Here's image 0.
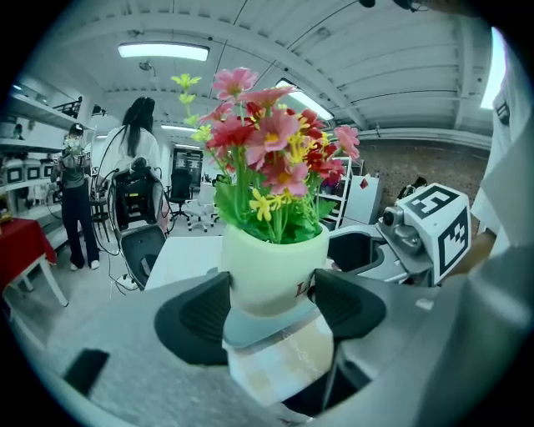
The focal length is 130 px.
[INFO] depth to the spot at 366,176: 1.94 m.
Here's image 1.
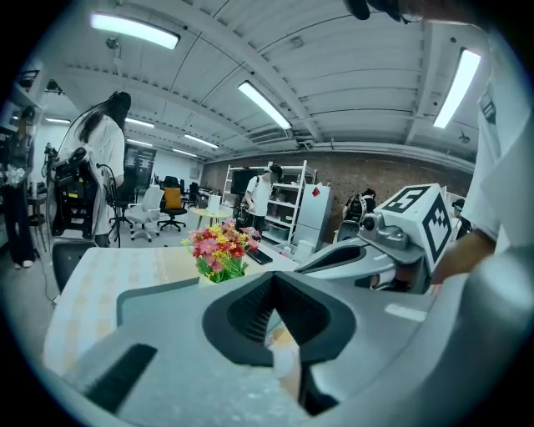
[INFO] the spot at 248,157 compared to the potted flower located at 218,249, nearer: The potted flower located at 218,249.
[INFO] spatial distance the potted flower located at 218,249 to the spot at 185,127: 5.07 m.
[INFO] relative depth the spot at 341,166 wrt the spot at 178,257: 2.23 m.
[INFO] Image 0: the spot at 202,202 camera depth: 2.46 m.
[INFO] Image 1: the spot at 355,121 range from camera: 1.87 m.
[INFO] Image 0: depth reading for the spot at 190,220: 2.54 m.
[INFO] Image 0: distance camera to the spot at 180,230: 2.15 m.
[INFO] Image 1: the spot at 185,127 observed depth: 3.32 m.
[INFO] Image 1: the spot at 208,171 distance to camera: 5.40 m.
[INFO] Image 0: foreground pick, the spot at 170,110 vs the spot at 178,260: The spot at 178,260.
